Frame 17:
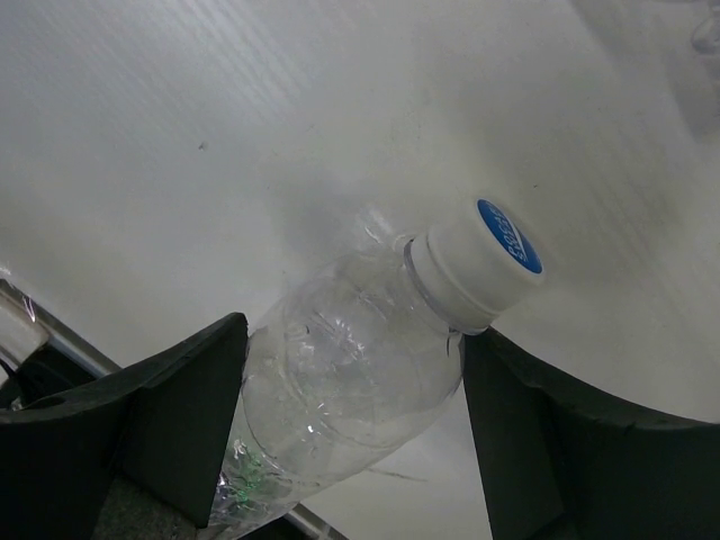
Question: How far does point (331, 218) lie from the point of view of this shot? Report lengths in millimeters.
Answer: 155 millimetres.

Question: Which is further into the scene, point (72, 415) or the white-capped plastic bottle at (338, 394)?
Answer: The white-capped plastic bottle at (338, 394).

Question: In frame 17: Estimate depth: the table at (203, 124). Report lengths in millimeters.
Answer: 145 millimetres.

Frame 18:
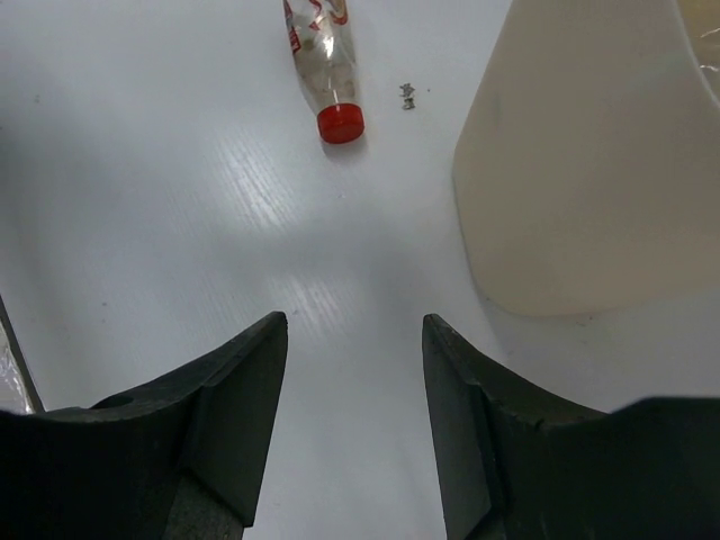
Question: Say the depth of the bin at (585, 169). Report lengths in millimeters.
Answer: 184 millimetres.

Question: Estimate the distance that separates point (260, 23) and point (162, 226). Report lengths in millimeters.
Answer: 226 millimetres.

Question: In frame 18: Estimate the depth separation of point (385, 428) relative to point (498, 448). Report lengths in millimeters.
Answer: 274 millimetres.

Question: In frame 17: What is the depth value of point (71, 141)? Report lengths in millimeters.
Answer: 159 millimetres.

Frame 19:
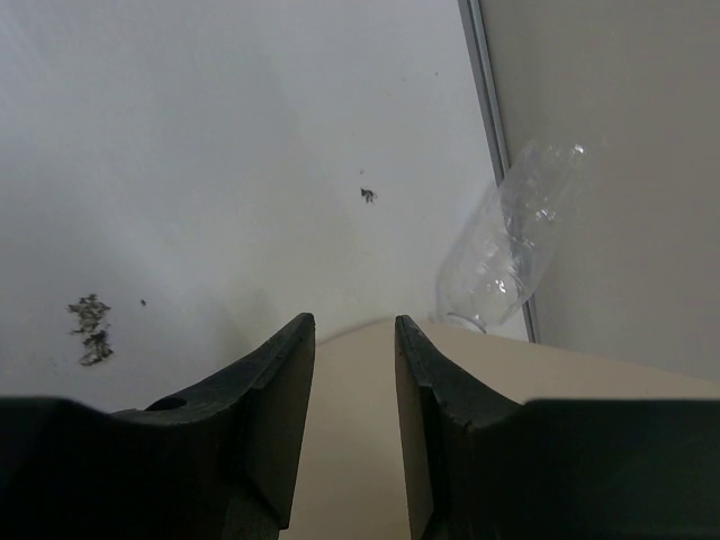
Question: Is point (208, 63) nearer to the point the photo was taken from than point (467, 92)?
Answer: Yep.

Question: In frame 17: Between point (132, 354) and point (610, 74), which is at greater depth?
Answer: Point (132, 354).

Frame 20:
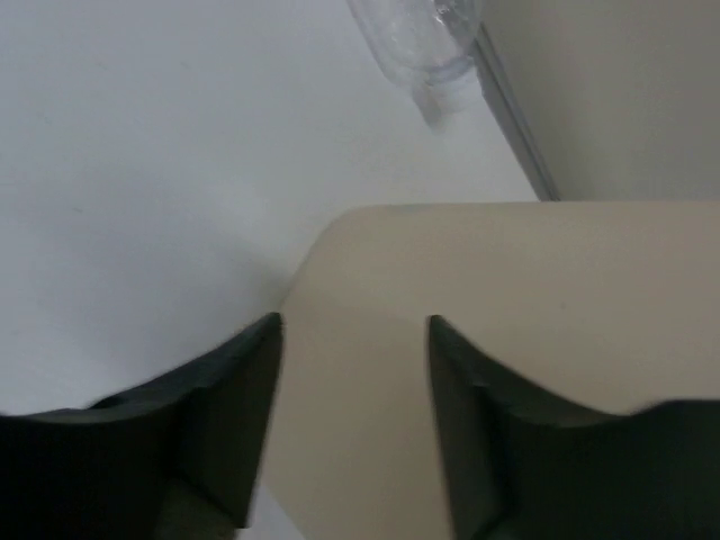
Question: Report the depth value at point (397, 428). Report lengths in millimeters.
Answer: 164 millimetres.

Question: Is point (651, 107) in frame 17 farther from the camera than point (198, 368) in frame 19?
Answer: Nope.

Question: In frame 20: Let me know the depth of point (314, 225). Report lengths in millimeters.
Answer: 269 millimetres.

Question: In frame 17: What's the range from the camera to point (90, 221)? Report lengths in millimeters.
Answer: 178 millimetres.

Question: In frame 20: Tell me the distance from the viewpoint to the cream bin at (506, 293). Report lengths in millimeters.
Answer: 164 millimetres.

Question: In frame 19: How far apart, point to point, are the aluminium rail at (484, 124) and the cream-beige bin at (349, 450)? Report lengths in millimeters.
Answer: 296 millimetres.

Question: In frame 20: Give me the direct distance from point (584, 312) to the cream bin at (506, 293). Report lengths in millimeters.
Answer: 29 millimetres.

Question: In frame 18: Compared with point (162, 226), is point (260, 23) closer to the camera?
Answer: Nope.

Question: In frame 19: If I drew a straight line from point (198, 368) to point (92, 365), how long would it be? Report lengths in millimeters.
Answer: 47 millimetres.

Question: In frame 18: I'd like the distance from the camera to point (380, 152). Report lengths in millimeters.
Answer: 401 millimetres.

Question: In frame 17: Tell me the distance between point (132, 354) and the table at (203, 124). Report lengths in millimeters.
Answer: 136 millimetres.

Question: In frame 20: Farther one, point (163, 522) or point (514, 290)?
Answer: Point (514, 290).

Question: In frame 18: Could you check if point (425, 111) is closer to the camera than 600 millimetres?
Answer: Yep.

